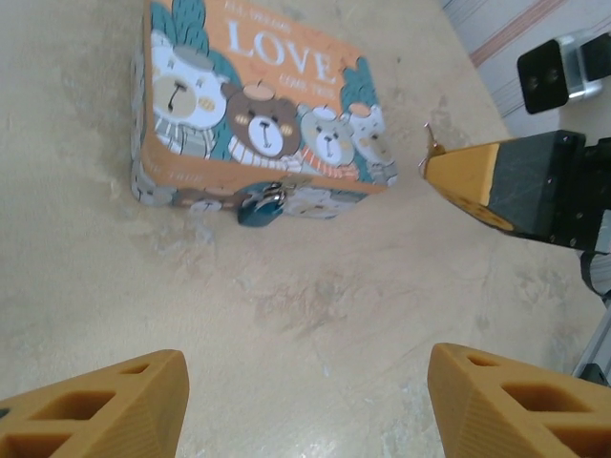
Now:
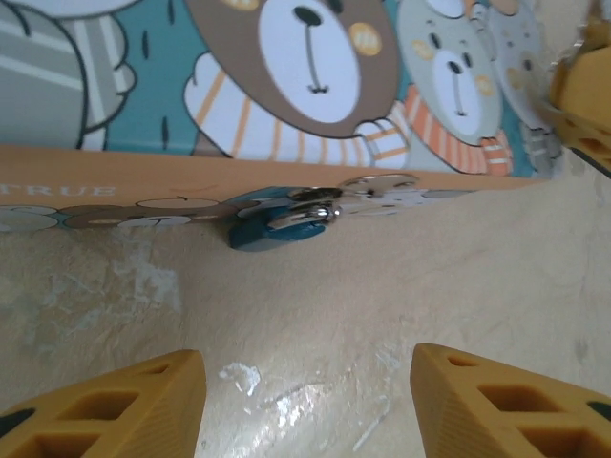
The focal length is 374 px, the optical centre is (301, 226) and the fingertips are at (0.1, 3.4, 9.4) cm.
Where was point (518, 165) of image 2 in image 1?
[362, 177]
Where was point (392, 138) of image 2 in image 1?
[294, 162]
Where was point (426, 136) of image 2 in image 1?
[310, 162]
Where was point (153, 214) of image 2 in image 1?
[208, 197]
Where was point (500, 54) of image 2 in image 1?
[356, 133]
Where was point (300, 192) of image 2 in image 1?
[267, 188]
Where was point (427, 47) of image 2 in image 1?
[314, 131]
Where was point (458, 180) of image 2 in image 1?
[329, 181]
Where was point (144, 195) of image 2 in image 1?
[209, 182]
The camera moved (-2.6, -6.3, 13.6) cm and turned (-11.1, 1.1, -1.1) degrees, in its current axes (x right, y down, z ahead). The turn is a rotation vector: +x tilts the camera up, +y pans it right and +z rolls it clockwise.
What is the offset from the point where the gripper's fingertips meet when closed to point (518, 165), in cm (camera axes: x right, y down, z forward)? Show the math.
Same point in image 1: (362, 177)
Lens distortion: small
Corrected for the turn = (362, 177) rotated by (11.1, -1.1, 1.1) degrees = (359, 102)
Disparity in x = 359 - 518 = -159 px
Pixels from centre = 359 - 301 = 58 px
Depth = (focal length × move right - pixels from centre × move ahead) / disparity = (374 × (-2.6) - 58 × 13.6) / (-159) = (-972.4 - 788.8) / (-159) = -1761.2 / (-159) = 11.1 cm
Right of the camera = (x - centre x) × depth / focal length = (518 - 301) × 11.1 / 374 = 6.4 cm
Down from the camera = (y - centre y) × depth / focal length = (165 - 226) × 11.1 / 374 = -1.8 cm
Offset = (right, down, depth) - fingertips = (6.4, -1.8, 11.1) - (0.1, 3.4, 9.4) = (6.3, -5.2, 1.7) cm
Between the fingers? no
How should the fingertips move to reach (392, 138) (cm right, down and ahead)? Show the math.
Same point in image 1: (294, 162)
Lens distortion: small
Corrected for the turn = (294, 162) rotated by (11.1, -1.1, 1.1) degrees = (288, 84)
Disparity in x = 288 - 392 = -104 px
Pixels from centre = 288 - 301 = -13 px
Depth = (focal length × move right - pixels from centre × move ahead) / disparity = (374 × (-2.6) - (-13) × 13.6) / (-104) = (-972.4 - (-176.8)) / (-104) = -795.6 / (-104) = 7.7 cm
Right of the camera = (x - centre x) × depth / focal length = (392 - 301) × 7.7 / 374 = 1.9 cm
Down from the camera = (y - centre y) × depth / focal length = (138 - 226) × 7.7 / 374 = -1.8 cm
Offset = (right, down, depth) - fingertips = (1.9, -1.8, 7.7) - (0.1, 3.4, 9.4) = (1.8, -5.2, -1.7) cm
Between the fingers? no
